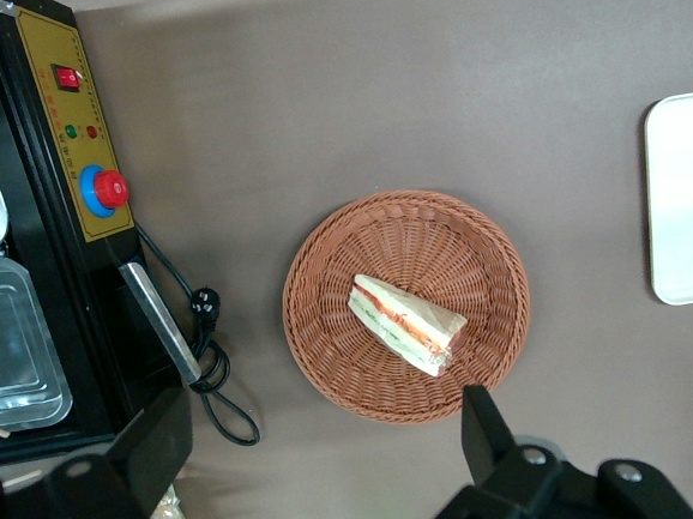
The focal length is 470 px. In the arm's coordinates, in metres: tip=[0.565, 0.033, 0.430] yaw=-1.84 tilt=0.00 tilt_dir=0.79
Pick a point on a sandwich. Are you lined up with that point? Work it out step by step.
Sandwich: pixel (404, 324)
Spot straight below the gripper: (376, 225)
Error right in the picture ≈ 0.031 m
Error up in the picture ≈ -0.099 m
Picture right, in the arm's axes = (cos(yaw), sin(yaw)) = (cos(-1.84), sin(-1.84)) = (-0.266, -0.964)
Picture up, in the arm's axes = (-sin(yaw), cos(yaw)) = (0.964, -0.266)
Move = error right × picture right + error up × picture up = 0.031 × (-0.266, -0.964) + (-0.099) × (0.964, -0.266) = (-0.104, -0.004) m
Target = tip + move = (0.565, 0.033) + (-0.104, -0.004) = (0.461, 0.029) m
Distance to move = √((-0.104)² + (-0.004)²) = 0.104 m
Lined up (within 0.02 m)? 0.104 ≥ 0.02, so no
